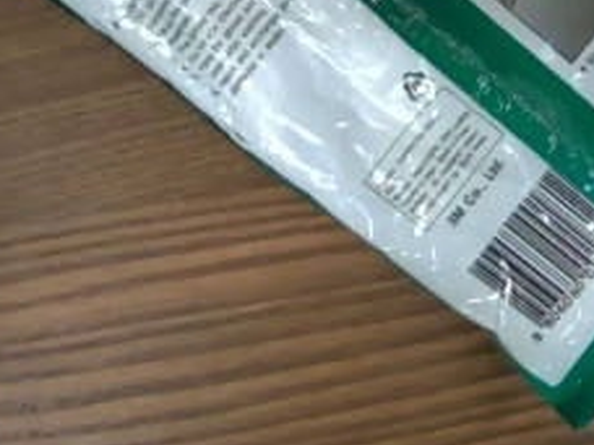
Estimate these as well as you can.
1. If the arm reached for the image centre instead of the barcode, which way would it need to shift to reach the barcode, left or right?
(a) right
(b) left
a
2. If the barcode gets towed away from the middle of the image, which side goes first, right or left?
(a) right
(b) left
a
